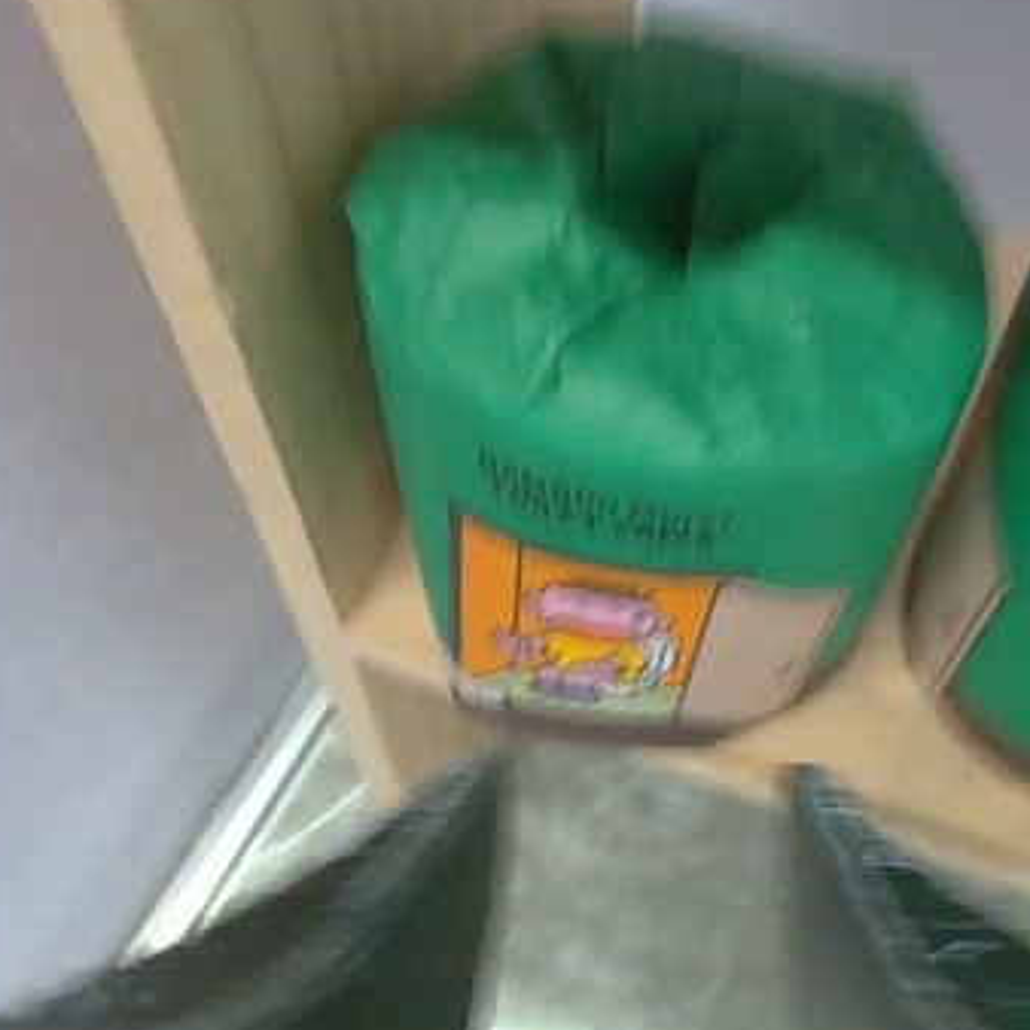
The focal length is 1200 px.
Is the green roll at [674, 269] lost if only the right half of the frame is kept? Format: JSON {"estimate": "no"}
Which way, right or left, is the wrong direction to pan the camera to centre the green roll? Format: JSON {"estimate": "left"}
